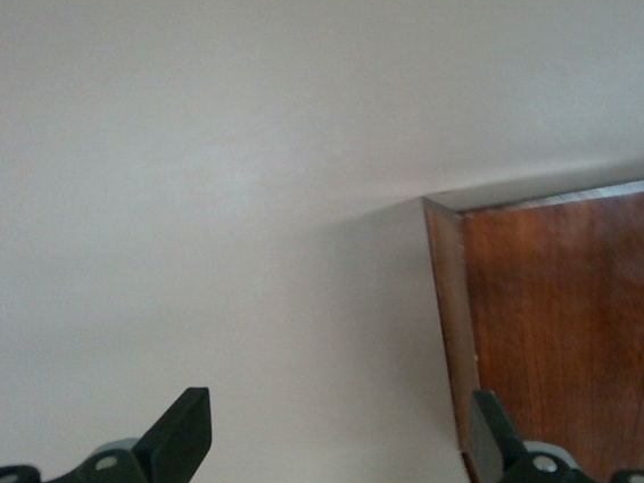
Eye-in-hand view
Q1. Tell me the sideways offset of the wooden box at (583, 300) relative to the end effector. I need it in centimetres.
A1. 17.3 right

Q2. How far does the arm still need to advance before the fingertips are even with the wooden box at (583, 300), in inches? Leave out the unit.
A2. 6.7

